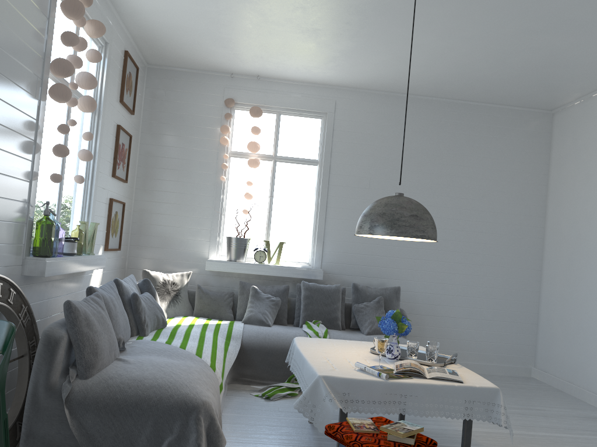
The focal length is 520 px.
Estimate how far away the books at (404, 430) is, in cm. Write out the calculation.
Endpoints: (379, 428), (423, 430)
Actual size ≈ 21.8 cm
Size in the image = √((423 − 379)² + (430 − 428)²) = 44 px
Depth = focal length × actual size / size in the image = 520 × 21.8 / 44 = 257.6 cm
